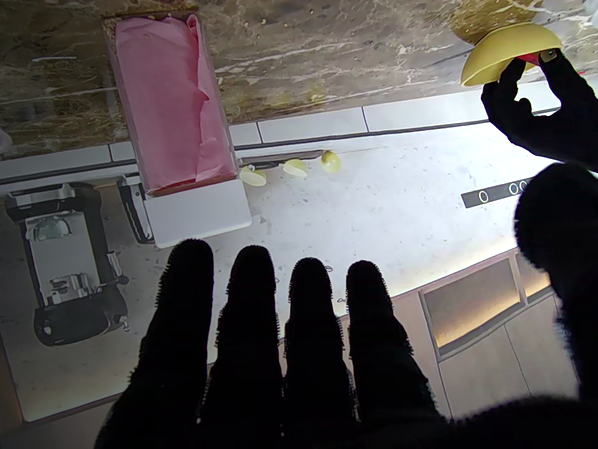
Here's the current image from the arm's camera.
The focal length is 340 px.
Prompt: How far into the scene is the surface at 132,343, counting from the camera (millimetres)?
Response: approximately 528 mm

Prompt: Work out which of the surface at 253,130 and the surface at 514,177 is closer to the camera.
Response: the surface at 253,130

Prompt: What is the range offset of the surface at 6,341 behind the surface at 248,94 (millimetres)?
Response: approximately 110 mm

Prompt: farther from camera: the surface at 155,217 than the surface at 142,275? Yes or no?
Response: no

